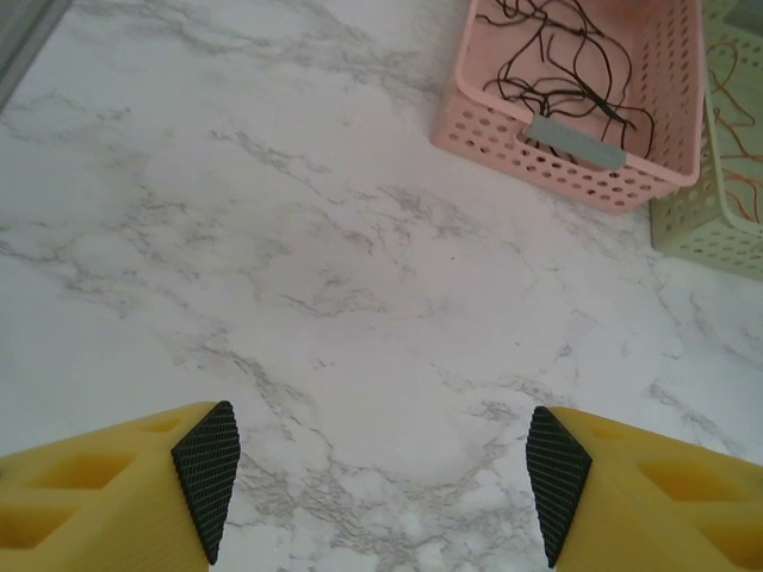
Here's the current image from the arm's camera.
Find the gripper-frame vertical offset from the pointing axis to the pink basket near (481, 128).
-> Up: 0.2 cm.
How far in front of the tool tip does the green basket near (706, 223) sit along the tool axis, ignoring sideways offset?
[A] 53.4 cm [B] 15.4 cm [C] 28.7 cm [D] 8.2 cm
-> [C]
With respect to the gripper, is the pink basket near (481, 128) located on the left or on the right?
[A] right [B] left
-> [A]
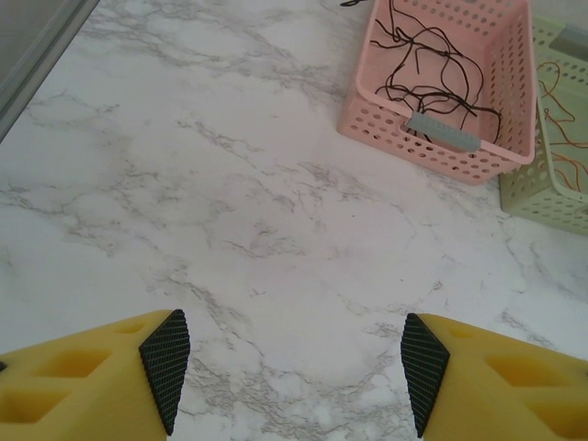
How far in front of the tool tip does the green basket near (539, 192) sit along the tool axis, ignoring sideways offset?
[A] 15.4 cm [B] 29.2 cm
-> [B]
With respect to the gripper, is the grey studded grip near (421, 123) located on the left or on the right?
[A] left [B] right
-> [B]
